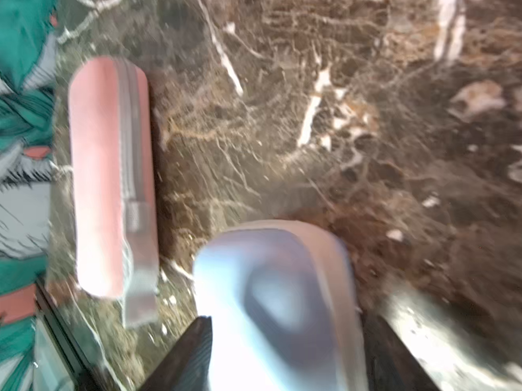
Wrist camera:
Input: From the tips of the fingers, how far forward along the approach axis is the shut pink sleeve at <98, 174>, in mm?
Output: 111
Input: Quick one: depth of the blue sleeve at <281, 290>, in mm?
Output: 100
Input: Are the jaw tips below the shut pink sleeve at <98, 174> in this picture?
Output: yes
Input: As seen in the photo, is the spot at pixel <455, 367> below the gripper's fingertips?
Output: yes
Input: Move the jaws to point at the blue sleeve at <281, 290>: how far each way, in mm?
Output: 3 to the left and 6 up
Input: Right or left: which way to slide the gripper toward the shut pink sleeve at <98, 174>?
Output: left
